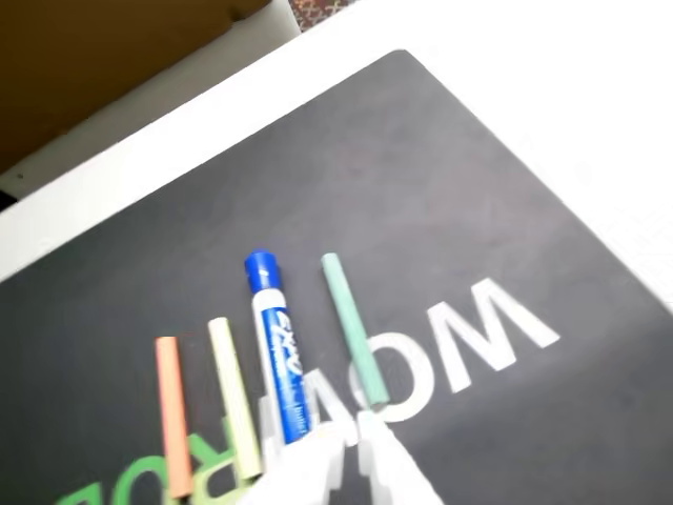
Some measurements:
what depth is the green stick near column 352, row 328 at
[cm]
Seen from the camera, the green stick near column 352, row 328 lies at a depth of 17.8 cm.

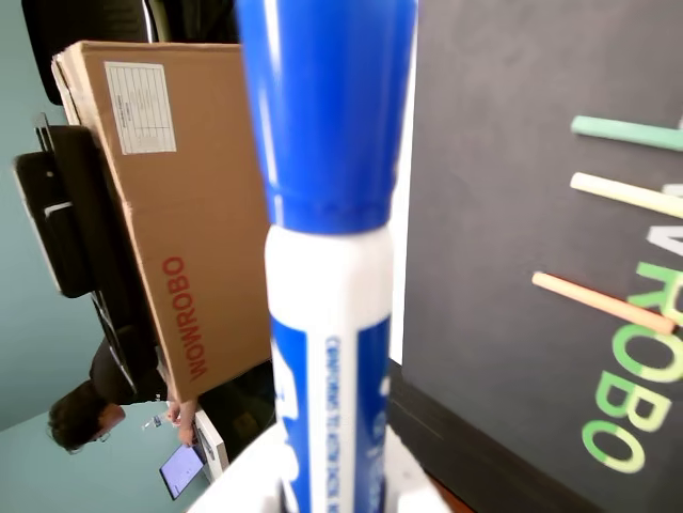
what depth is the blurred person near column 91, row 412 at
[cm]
Seen from the camera, the blurred person near column 91, row 412 lies at a depth of 142.2 cm.

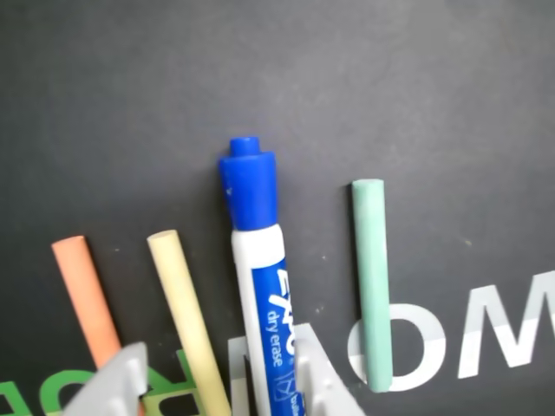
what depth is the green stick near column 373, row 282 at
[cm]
Seen from the camera, the green stick near column 373, row 282 lies at a depth of 10.4 cm.

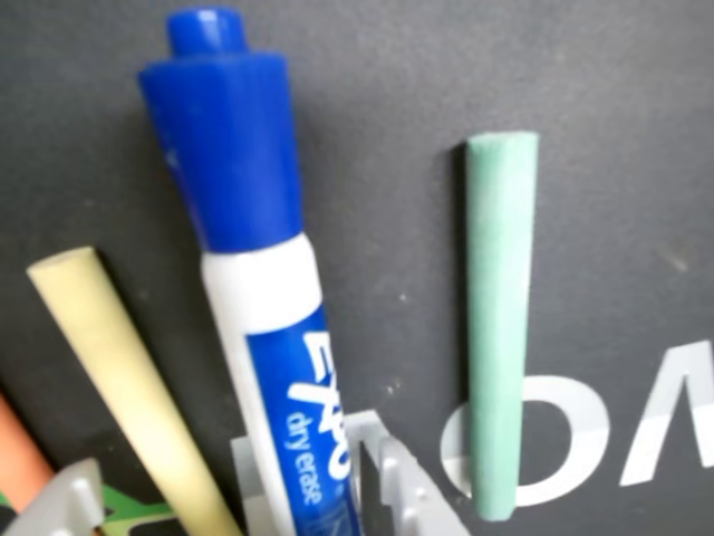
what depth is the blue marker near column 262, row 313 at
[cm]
Seen from the camera, the blue marker near column 262, row 313 lies at a depth of 5.4 cm.

